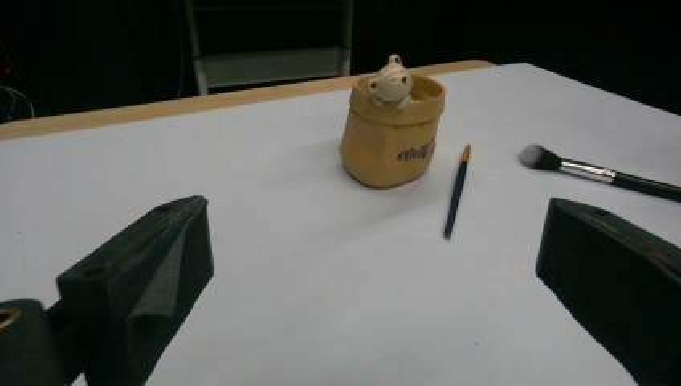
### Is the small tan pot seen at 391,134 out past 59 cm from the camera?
No.

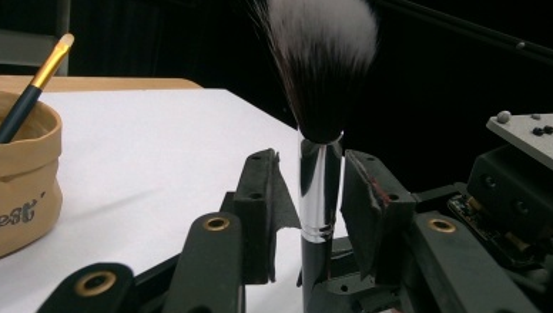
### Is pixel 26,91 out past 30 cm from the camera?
No.

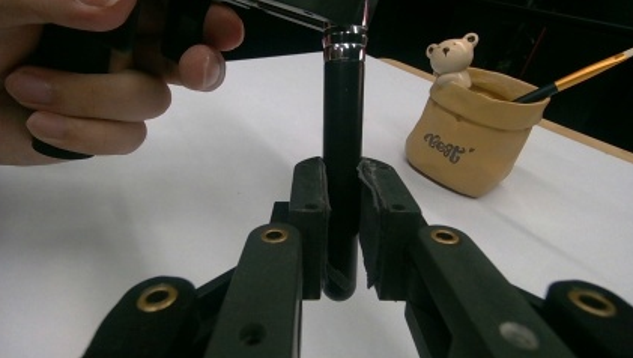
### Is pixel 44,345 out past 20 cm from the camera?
No.

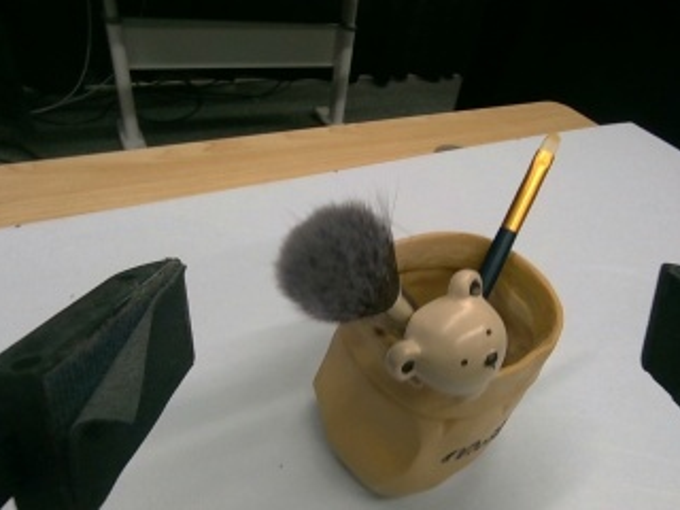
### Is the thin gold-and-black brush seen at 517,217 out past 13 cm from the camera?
Yes.

